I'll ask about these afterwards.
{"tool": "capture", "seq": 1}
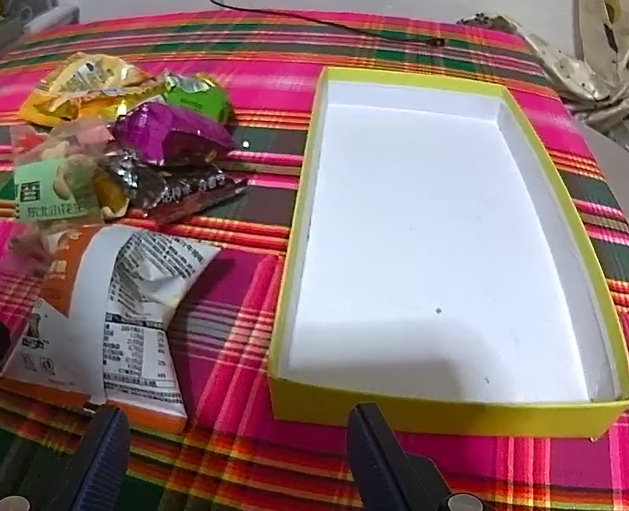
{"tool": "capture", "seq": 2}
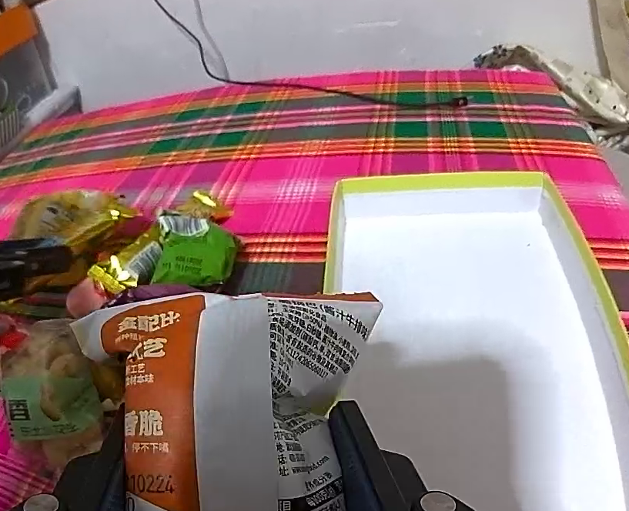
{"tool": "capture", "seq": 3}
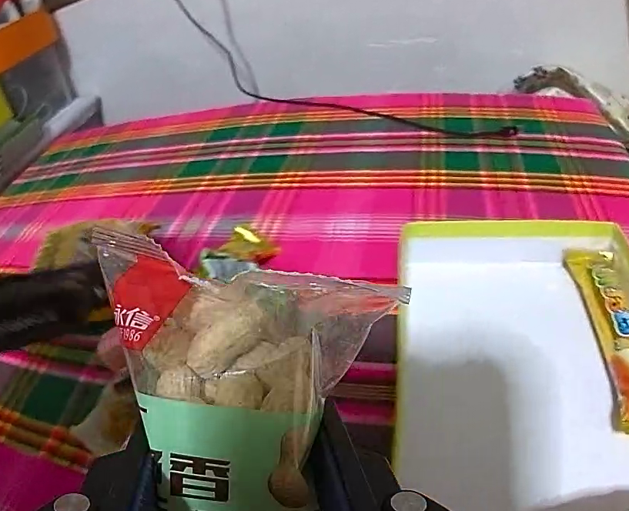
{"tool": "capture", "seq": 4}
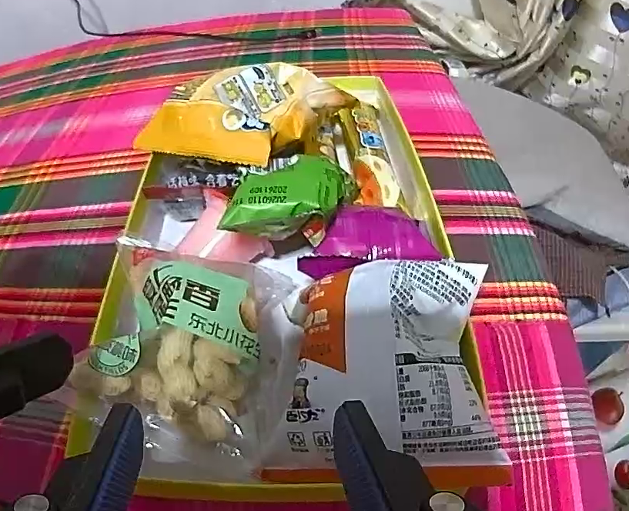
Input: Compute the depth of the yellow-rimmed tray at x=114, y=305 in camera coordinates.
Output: The depth is 20.1 centimetres.
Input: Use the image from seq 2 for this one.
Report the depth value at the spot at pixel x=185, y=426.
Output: Around 8.7 centimetres.
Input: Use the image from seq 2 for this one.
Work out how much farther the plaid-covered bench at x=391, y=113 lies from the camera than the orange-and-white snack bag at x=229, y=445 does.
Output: About 38.8 centimetres further away.
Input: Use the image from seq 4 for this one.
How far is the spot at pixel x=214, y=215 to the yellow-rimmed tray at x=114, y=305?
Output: Around 6.5 centimetres, point to point.
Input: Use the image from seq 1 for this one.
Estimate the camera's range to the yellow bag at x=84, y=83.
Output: Roughly 35.7 centimetres.
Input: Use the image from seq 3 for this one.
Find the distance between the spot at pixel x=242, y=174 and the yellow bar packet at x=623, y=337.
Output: I get 35.6 centimetres.
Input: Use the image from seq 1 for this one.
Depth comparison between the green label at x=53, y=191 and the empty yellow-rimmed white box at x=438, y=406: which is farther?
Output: The green label, by depth.
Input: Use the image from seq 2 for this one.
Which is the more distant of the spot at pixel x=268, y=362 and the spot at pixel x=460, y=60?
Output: It's the spot at pixel x=460, y=60.
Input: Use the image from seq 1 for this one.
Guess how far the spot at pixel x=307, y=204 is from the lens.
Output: About 25.9 centimetres from the camera.
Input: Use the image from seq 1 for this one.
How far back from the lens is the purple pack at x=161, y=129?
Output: 24.9 centimetres from the camera.
